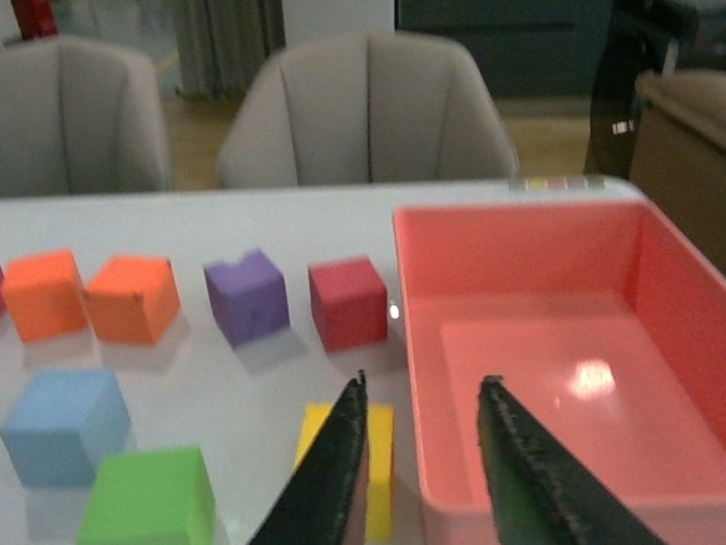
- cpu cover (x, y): not in the image
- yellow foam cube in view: yep
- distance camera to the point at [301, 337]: 571 mm
